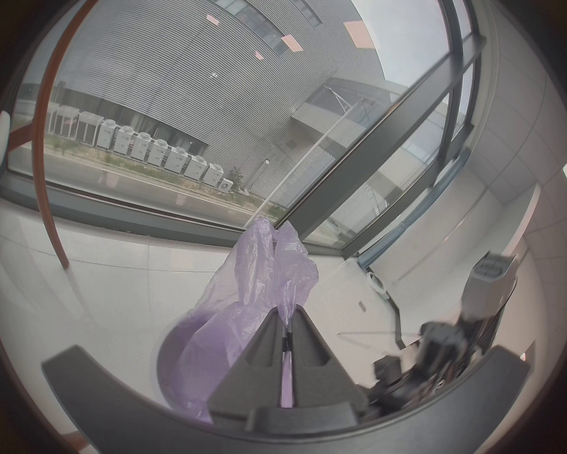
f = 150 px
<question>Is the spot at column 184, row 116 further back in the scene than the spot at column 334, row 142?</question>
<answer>No.</answer>
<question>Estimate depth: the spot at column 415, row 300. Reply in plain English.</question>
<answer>The depth of the spot at column 415, row 300 is 185.7 centimetres.</answer>
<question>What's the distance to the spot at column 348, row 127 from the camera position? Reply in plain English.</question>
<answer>The spot at column 348, row 127 lies at roughly 59.4 centimetres from the camera.</answer>
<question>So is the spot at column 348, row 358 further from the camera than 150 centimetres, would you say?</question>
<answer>No.</answer>
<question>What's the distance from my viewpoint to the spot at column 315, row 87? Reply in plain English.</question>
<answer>The estimated depth of the spot at column 315, row 87 from the camera is 42.3 centimetres.</answer>
